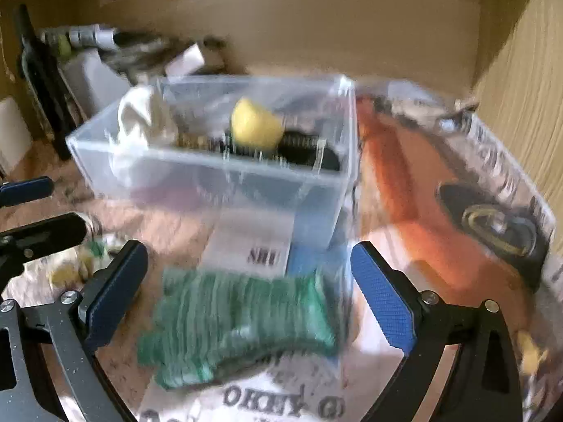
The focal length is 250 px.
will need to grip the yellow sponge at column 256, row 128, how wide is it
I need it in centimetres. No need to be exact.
4 centimetres
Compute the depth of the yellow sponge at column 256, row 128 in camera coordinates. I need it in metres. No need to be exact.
0.20 metres
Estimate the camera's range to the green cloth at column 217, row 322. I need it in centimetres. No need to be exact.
12 centimetres
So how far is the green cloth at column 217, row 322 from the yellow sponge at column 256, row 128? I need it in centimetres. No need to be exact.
15 centimetres
